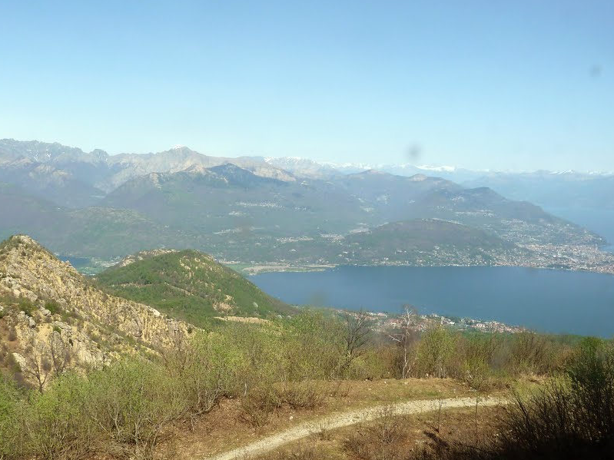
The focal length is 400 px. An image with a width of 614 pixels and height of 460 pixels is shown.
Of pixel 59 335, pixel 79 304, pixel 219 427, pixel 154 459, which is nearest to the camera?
pixel 154 459

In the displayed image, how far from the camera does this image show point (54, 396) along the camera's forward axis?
49.7 feet

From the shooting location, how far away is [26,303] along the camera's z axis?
44313 millimetres

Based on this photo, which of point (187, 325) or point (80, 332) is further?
point (187, 325)

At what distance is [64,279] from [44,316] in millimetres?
19045

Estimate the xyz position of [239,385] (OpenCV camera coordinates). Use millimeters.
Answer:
(-3399, 7869, 19419)

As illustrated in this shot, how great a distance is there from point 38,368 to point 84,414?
21.1 m

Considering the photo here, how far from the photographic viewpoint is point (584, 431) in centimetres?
787

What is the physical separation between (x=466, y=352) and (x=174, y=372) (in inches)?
817

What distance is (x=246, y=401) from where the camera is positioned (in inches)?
708

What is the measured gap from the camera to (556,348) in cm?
3000

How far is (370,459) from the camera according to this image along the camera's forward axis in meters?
12.9

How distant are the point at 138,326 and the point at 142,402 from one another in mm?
50712

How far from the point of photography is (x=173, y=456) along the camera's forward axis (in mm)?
14345

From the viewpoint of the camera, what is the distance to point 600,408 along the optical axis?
804 cm

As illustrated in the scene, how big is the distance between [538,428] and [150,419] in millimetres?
13619

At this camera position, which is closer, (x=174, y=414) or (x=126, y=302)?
(x=174, y=414)

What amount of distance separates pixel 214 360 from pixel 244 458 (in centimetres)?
684

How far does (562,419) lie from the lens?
26.3 feet

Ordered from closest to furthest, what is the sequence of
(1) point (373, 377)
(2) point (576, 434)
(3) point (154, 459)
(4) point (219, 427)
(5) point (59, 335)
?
(2) point (576, 434) < (3) point (154, 459) < (4) point (219, 427) < (1) point (373, 377) < (5) point (59, 335)

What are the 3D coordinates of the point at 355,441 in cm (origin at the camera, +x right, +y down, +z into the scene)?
(174, 770, 1409)

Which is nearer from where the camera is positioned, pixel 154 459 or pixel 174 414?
pixel 154 459

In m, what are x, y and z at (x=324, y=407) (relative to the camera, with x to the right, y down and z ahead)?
(0.81, 8.46, 18.42)
